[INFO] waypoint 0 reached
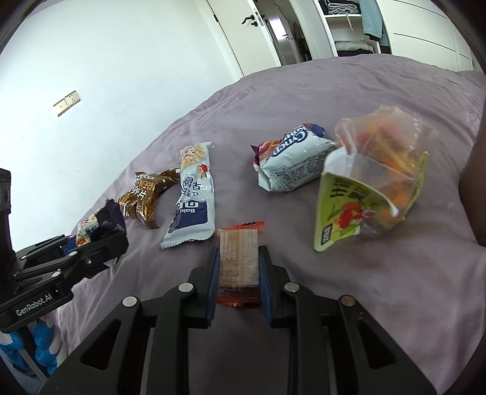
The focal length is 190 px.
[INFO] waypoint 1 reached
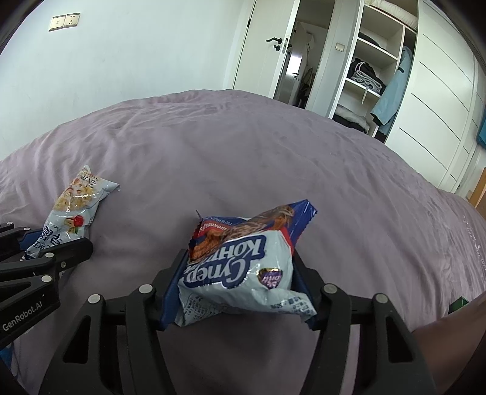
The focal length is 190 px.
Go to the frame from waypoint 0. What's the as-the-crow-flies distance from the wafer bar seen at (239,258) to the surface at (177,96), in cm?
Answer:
roughly 145.4 cm
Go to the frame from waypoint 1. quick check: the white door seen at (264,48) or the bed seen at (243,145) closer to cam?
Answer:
the bed
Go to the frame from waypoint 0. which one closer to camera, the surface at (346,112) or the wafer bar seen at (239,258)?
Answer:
the wafer bar seen at (239,258)
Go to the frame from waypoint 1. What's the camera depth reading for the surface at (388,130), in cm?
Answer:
roughly 89.8 cm
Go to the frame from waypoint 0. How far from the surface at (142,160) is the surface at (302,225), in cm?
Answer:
roughly 37.8 cm
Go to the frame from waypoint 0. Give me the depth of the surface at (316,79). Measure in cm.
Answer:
roughly 36.6 cm
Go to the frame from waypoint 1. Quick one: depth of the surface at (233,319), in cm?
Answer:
roughly 8.7 cm
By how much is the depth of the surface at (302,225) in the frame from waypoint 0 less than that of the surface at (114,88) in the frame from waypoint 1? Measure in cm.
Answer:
62.1 cm
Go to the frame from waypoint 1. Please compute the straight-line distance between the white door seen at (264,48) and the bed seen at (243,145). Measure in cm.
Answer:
roughly 141.9 cm
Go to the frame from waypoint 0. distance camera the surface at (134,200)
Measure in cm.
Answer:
roughly 20.4 cm
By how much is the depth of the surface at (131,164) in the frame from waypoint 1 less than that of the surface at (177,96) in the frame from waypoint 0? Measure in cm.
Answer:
103.0 cm
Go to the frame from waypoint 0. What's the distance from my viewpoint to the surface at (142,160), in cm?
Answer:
roughly 37.5 cm
